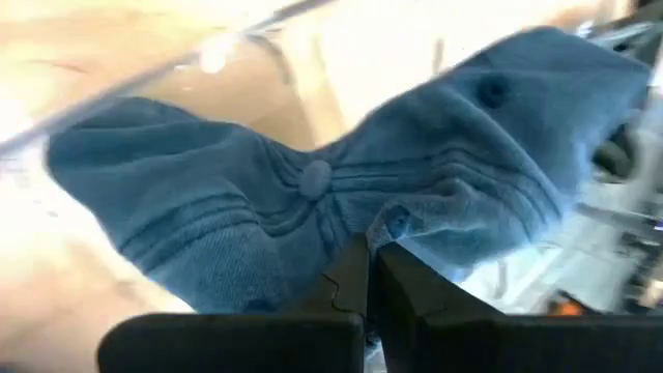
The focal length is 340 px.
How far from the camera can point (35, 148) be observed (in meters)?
0.154

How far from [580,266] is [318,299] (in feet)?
13.818

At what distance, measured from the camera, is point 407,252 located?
8.7 cm

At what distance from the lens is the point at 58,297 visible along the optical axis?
0.179 m

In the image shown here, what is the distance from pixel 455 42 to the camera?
0.277 m

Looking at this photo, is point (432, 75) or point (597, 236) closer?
point (432, 75)

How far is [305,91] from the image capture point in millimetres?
220

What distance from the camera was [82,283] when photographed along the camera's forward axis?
7.22 inches

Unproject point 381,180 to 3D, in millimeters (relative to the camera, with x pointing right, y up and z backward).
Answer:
(16, 2, -109)

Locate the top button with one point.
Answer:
(312,178)

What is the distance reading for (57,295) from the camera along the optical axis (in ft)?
0.586

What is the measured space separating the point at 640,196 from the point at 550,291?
3.774 ft

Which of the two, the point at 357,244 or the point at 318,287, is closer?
the point at 318,287

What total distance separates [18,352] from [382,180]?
22.0cm

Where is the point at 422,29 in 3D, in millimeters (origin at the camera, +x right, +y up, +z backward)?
(67, 121, -253)

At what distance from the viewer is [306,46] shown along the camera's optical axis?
0.686 ft

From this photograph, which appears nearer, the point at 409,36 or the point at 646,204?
the point at 409,36
